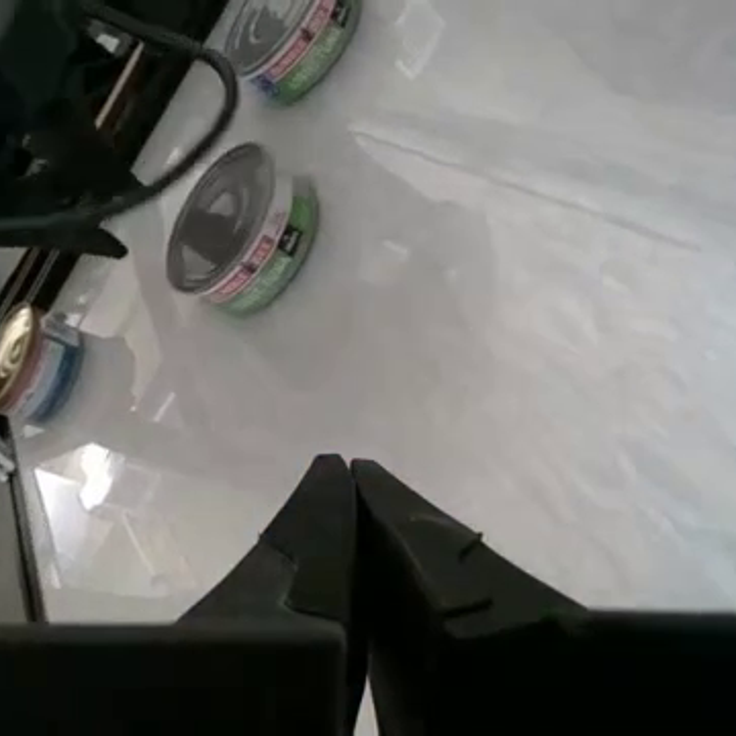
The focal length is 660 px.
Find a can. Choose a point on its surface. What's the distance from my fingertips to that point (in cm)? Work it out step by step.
Where the fingertips would meet: pixel (349, 483), depth ≈ 10.9 cm
Can: pixel (246, 221), depth ≈ 32.6 cm
Ahead = object depth − fingertip depth = 32.6 − 10.9 = 21.7 cm
Right of the fingertips ≈ -3.0 cm
Down from the fingertips ≈ -9.2 cm
Distance = √(ahead² + right² + down²) = √(21.7² + (-3.0)² + (-9.2)²) = 23.8 cm
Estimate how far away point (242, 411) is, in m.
0.329
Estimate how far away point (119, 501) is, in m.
0.387
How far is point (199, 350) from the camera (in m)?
0.379
